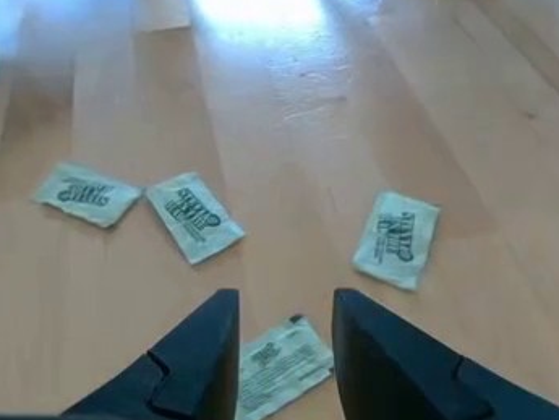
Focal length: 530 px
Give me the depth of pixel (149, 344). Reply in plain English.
24.2 cm from the camera.

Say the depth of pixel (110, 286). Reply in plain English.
That's 26.2 cm.

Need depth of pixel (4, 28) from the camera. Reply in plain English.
That's 42.2 cm.

